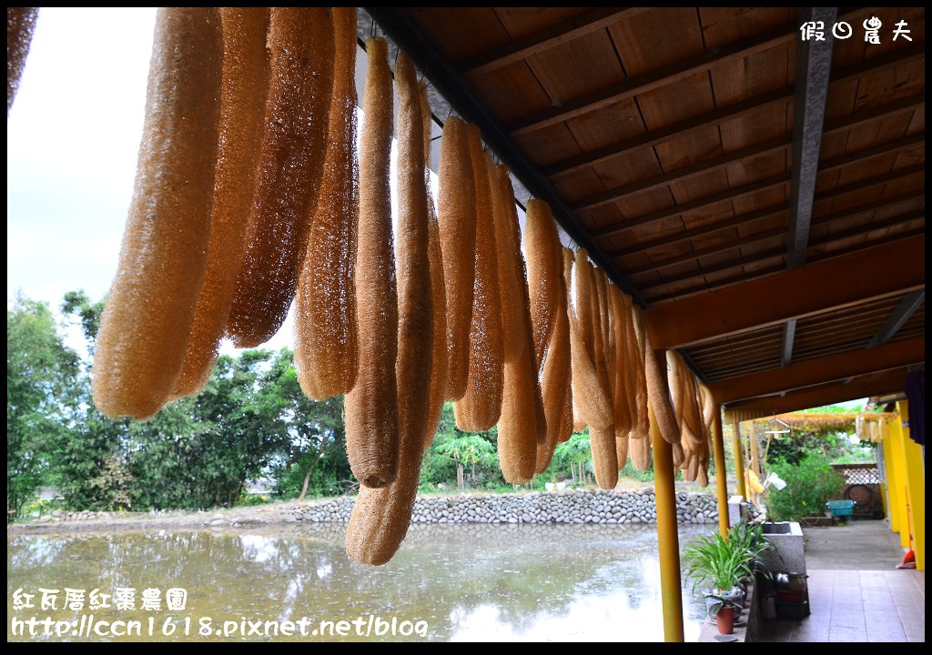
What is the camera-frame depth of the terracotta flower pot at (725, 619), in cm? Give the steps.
Edge pixels: (726, 604), (726, 635)
True size across the view ~ 28.1 cm
Size in pixels = 635 - 604 = 31 px
Focal length ~ 660 px
Distance = focal length * true size / size in pixels = 660 * 28.1 / 31 = 598.3 cm
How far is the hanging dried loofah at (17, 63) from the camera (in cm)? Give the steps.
Edge pixels: (12, 7), (9, 111)
True size across the view ~ 9.1 cm
Size in pixels = sqrt((12 - 9)**2 + (111 - 7)**2) = 104 px
Distance = focal length * true size / size in pixels = 660 * 9.1 / 104 = 57.8 cm
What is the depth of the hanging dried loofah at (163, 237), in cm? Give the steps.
Edge pixels: (205, 7), (130, 416)
True size across the view ~ 40.4 cm
Size in pixels = sqrt((205 - 130)**2 + (416 - 7)**2) = 416 px
Distance = focal length * true size / size in pixels = 660 * 40.4 / 416 = 64.1 cm
